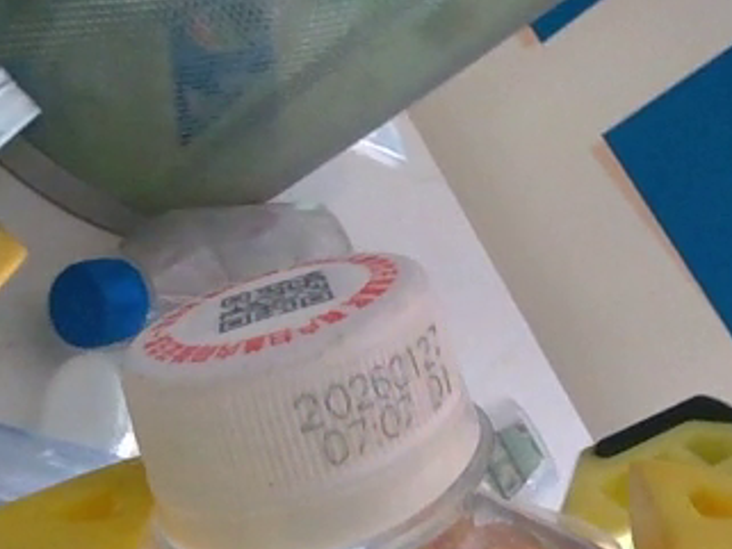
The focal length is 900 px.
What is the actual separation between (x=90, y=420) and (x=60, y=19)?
144 millimetres

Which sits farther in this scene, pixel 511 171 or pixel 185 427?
pixel 511 171

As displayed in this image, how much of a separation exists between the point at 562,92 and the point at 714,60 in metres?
0.14

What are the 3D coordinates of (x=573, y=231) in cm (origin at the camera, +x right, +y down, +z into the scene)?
(18.9, -4.0, 81.3)

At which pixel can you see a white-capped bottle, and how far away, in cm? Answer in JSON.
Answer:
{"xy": [302, 390], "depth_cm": 7.0}

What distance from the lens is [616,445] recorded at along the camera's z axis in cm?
20.2

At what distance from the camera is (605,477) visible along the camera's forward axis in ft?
0.63

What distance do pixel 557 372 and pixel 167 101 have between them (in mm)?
554

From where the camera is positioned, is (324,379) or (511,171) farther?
(511,171)

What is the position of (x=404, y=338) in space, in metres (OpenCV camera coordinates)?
(0.003, 0.005, 0.075)

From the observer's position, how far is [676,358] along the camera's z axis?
2.496 ft

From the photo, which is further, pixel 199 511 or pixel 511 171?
pixel 511 171

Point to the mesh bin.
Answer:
(233,14)

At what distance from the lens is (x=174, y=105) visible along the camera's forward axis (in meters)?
0.34

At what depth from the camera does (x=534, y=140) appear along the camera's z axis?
83.8 centimetres

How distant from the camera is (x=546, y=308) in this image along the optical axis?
822 mm

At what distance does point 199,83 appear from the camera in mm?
335

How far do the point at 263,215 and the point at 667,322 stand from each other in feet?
1.62

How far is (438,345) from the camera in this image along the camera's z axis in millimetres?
80
